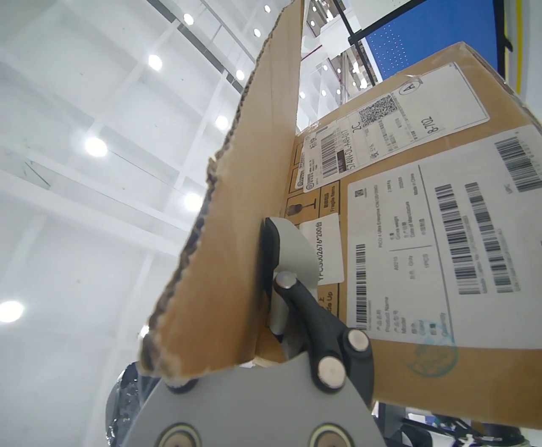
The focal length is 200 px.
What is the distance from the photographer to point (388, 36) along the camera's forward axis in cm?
153.2

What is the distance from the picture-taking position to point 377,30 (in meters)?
1.516

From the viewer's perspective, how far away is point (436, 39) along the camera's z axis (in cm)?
144.6

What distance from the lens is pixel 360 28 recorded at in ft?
5.152

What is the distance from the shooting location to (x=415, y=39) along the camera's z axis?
58.84 inches

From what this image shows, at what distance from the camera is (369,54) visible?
66.78 inches

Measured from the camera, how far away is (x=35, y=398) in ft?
9.694

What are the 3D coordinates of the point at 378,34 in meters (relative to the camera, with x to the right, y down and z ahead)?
(1.011, -1.672, 1.536)

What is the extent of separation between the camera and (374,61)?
5.716 ft

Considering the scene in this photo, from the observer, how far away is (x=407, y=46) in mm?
1558
